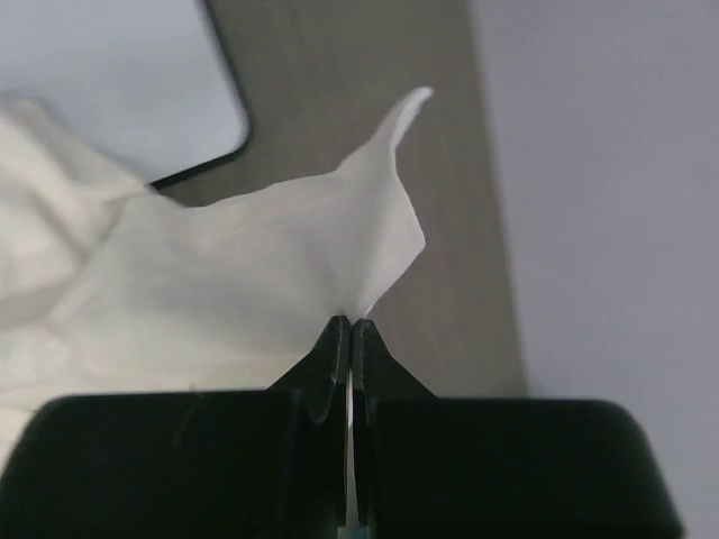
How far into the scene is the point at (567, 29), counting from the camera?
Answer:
367 millimeters
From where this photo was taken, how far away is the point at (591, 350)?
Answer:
498 millimeters
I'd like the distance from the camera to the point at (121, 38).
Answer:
253 millimeters
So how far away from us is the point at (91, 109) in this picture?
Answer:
253 millimeters
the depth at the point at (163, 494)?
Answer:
30 millimeters
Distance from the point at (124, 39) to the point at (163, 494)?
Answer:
296 millimeters
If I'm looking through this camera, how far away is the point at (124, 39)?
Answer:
254 millimeters
